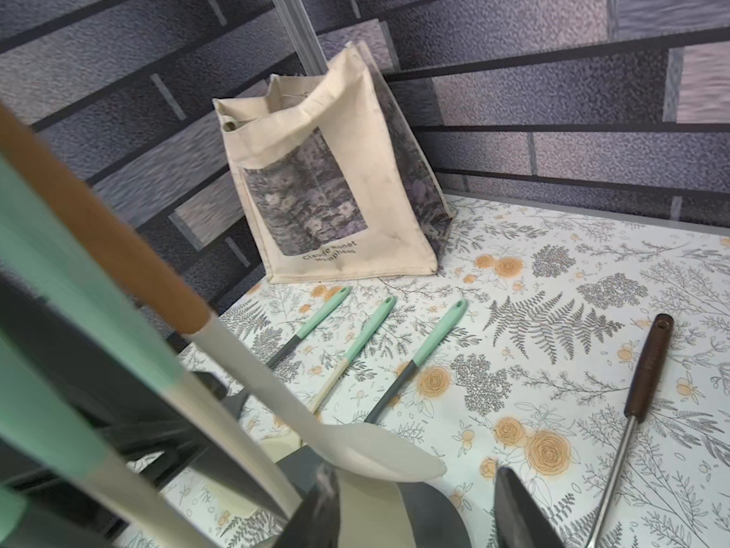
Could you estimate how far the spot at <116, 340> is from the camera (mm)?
Approximately 128 mm.
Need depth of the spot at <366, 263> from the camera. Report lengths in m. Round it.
It's about 0.64 m away.
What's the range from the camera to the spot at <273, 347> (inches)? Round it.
The depth is 25 in.
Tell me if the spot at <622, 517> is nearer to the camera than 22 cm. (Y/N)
N.
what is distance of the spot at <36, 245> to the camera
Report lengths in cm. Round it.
11 cm.
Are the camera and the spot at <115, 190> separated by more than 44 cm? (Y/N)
Y.
